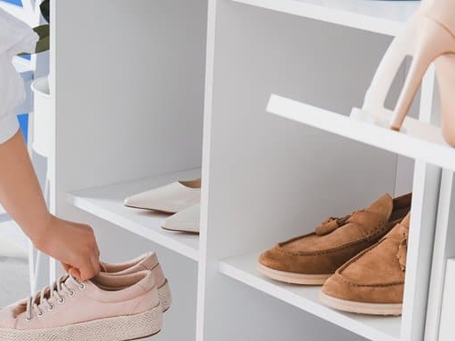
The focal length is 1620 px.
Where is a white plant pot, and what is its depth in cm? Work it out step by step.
Pixel: (43, 118)
Edges: (42, 77), (44, 156)
Span in the image = √((44 − 42)² + (156 − 77)²) = 79 px
Physical span ≈ 13.4 cm
Depth = focal length × physical span ÷ span in the image = 1620 × 13.4 ÷ 79 = 274.8 cm
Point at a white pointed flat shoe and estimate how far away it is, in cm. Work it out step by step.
Pixel: (168, 197)
Edges: (124, 204), (200, 191)
Span in the image = √((200 − 124)² + (204 − 191)²) = 77 px
Physical span ≈ 11.8 cm
Depth = focal length × physical span ÷ span in the image = 1620 × 11.8 ÷ 77 = 248.3 cm
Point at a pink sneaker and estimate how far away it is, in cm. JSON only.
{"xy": [77, 314], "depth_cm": 229.3}
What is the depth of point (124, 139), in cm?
259.4
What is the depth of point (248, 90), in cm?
225.4
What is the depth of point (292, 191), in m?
2.35
